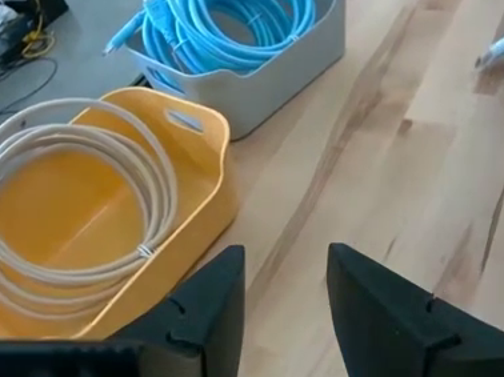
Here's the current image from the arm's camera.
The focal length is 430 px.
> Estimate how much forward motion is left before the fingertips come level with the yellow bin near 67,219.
23.8 cm
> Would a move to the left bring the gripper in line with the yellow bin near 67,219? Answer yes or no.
yes
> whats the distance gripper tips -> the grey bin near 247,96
28.2 cm
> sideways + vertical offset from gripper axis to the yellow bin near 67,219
left 16.1 cm / down 9.6 cm
